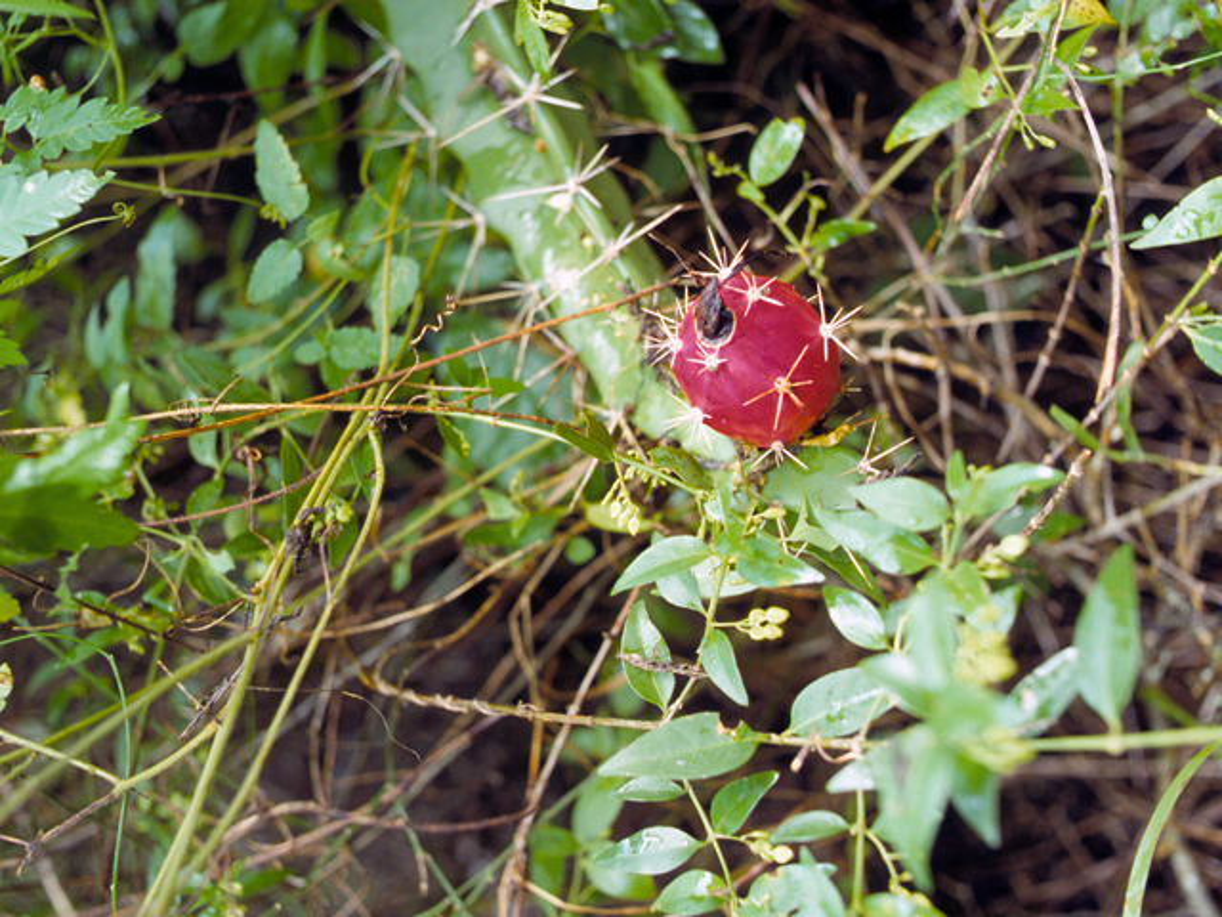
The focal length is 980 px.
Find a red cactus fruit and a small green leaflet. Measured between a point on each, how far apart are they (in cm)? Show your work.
Red cactus fruit: pixel (757, 360), depth ~ 27.2 cm
Small green leaflet: pixel (1110, 640), depth ~ 20.1 cm
Difference in the image plane ~ 9.0 cm
Depth difference = 27.2 - 20.1 = 7.1 cm
Straight-line distance = sqrt(difference in the image plane**2 + depth difference**2) = sqrt(9.0**2 + 7.1**2) = 11.5 cm
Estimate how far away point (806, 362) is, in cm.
27.8
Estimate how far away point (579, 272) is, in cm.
36.6
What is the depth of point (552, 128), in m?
0.379
